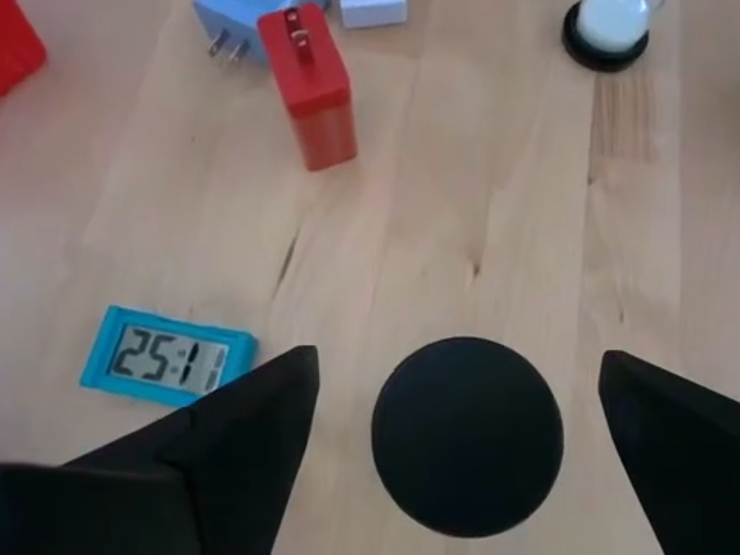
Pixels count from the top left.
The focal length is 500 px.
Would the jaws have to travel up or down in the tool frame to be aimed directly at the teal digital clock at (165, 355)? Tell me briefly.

Move the gripper down.

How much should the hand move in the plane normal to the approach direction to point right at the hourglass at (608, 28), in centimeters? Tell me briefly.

Move 9.2 centimeters to the right and 9.2 centimeters up.

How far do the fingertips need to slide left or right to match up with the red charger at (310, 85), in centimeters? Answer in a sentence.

I need to move sideways to line up with the red charger at (310, 85), and the move is 5.0 centimeters to the left.

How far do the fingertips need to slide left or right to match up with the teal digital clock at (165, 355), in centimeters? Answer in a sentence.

I need to move sideways to line up with the teal digital clock at (165, 355), and the move is 11.3 centimeters to the left.

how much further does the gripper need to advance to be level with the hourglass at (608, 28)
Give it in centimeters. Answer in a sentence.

The approach depth from the fingertips to the hourglass at (608, 28) is about 19.0 centimeters.

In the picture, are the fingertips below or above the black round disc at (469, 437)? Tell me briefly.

In the picture, the fingertips are above the black round disc at (469, 437).

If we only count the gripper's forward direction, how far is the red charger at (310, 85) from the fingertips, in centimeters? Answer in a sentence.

Counting only the direction the gripper points, the red charger at (310, 85) is ahead of the jaw tips by 11.5 centimeters.

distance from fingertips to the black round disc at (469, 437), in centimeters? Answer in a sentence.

Measured from the fingertips, the black round disc at (469, 437) is 1.7 centimeters away.

